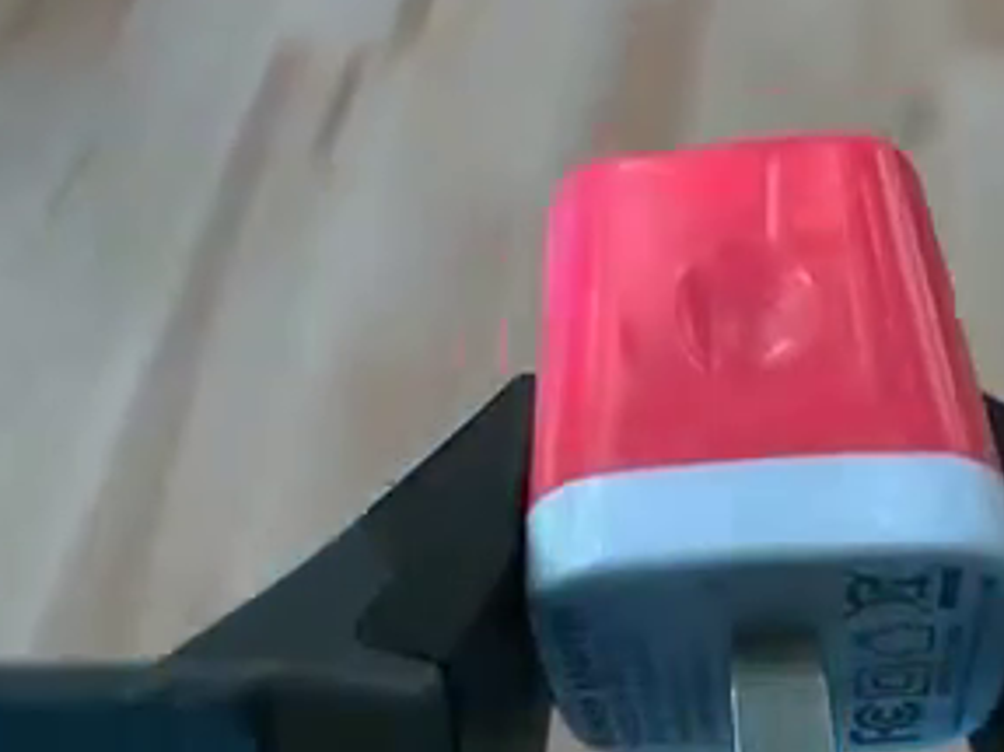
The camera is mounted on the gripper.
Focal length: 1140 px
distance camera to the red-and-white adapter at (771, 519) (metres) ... 0.07
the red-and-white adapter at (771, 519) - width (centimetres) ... 3
